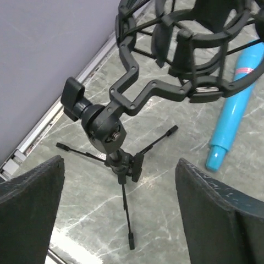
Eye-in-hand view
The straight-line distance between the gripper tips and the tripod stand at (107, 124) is 1.5 in.
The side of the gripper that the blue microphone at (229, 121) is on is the right.
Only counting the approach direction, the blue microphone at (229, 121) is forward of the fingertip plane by 6.8 in.
